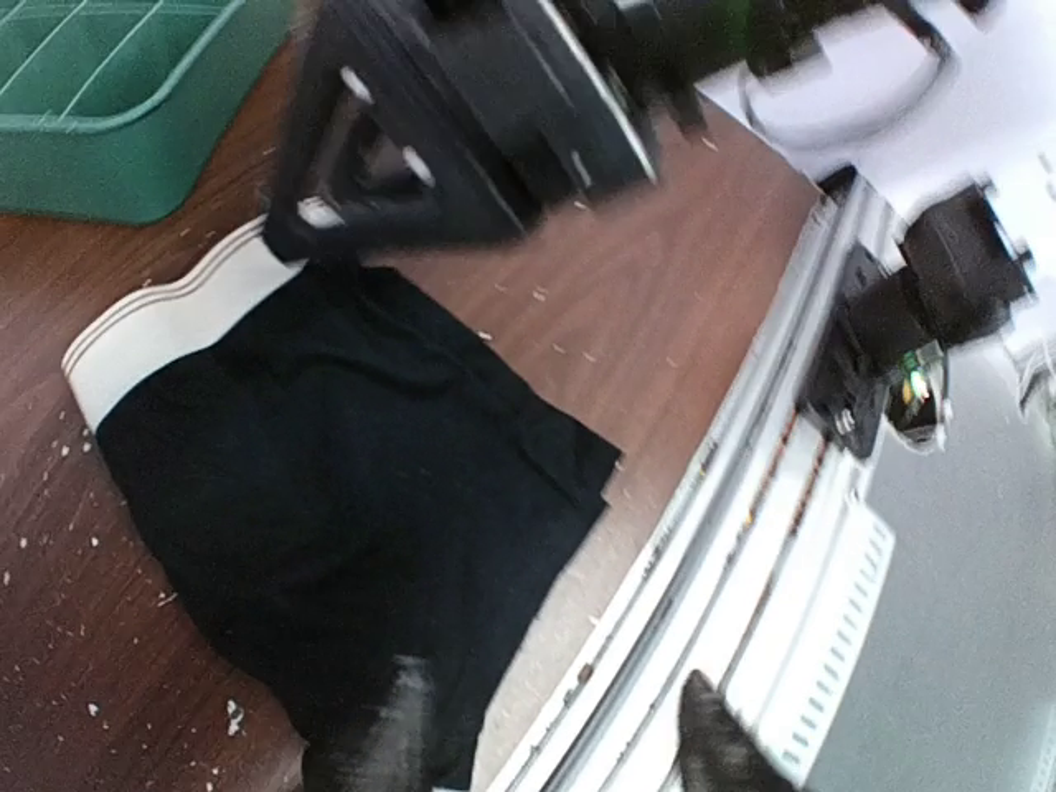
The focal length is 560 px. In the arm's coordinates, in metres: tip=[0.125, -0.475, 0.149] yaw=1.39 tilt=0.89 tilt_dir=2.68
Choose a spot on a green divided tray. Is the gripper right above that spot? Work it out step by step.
Green divided tray: pixel (122, 94)
Going straight down, the gripper lands at: (447, 661)
Error right in the image ≈ -0.209 m
Error up in the image ≈ 0.244 m
Image right, in the arm's axes = (cos(yaw), sin(yaw)) = (cos(1.39), sin(1.39)) = (0.180, 0.984)
Image up, in the arm's axes = (-sin(yaw), cos(yaw)) = (-0.984, 0.180)
Move = error right × image right + error up × image up = -0.209 × (0.180, 0.984) + 0.244 × (-0.984, 0.180) = (-0.278, -0.162) m
Target = tip + move = (0.125, -0.475) + (-0.278, -0.162) = (-0.153, -0.637) m
Distance to move = √((-0.278)² + (-0.162)²) = 0.322 m
Lined up (within 0.02 m)? 0.322 ≥ 0.02, so no
